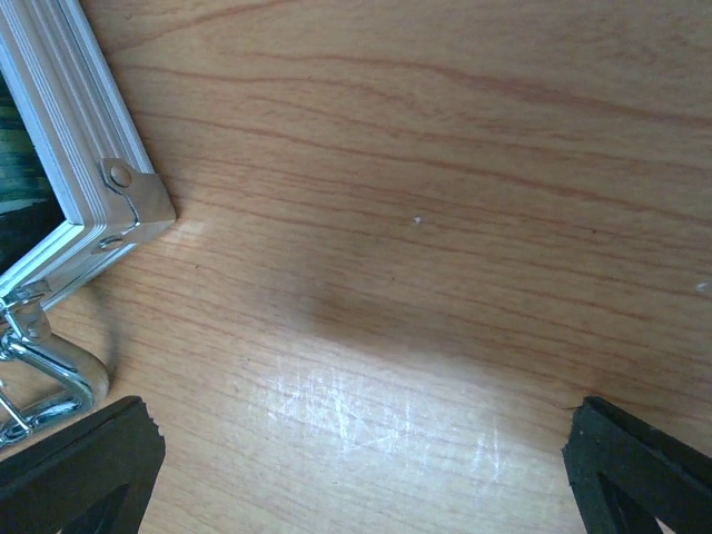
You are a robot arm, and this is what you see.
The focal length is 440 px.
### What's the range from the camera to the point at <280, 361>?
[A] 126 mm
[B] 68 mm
[A] 126 mm

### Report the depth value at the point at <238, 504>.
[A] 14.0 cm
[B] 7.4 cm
[A] 14.0 cm

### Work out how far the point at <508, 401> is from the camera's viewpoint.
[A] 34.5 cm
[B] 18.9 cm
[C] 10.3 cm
[C] 10.3 cm

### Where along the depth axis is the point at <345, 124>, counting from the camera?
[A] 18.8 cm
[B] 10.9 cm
[B] 10.9 cm

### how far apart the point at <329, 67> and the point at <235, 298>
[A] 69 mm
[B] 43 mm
[A] 69 mm

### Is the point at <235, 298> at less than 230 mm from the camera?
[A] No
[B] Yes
[B] Yes

